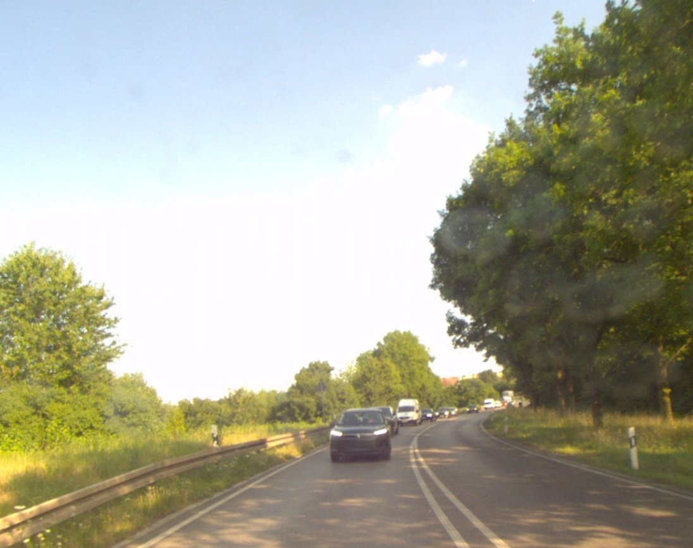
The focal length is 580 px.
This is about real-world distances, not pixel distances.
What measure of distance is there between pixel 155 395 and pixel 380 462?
17.2 m

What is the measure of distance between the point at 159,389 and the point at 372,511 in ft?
77.9

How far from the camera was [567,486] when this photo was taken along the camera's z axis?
35.5 feet

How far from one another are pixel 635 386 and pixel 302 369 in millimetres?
37964

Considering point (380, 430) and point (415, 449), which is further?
point (415, 449)

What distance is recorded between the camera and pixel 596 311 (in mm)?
24744

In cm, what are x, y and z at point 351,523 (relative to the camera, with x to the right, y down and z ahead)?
(8, 364, 796)

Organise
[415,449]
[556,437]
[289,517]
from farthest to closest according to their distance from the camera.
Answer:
[556,437], [415,449], [289,517]

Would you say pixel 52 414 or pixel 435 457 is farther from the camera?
pixel 52 414

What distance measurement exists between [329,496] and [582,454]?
10676 millimetres

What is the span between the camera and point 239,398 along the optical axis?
66.9 meters

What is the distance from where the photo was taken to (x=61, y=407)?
2281cm

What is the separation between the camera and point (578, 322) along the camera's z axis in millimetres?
24629

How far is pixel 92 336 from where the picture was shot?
27.1 metres

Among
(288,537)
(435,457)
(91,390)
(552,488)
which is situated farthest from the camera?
(91,390)

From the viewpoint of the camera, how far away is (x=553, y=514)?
7.97m

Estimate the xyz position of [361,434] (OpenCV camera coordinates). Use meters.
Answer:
(0.48, 4.89, 17.13)

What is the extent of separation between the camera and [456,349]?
29438 mm

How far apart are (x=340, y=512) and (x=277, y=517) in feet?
3.44

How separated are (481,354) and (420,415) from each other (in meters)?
9.23

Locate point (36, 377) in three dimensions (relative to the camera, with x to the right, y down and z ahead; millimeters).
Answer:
(-12935, 4314, 23953)

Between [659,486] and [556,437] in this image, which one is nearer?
[659,486]

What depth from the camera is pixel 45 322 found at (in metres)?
26.3
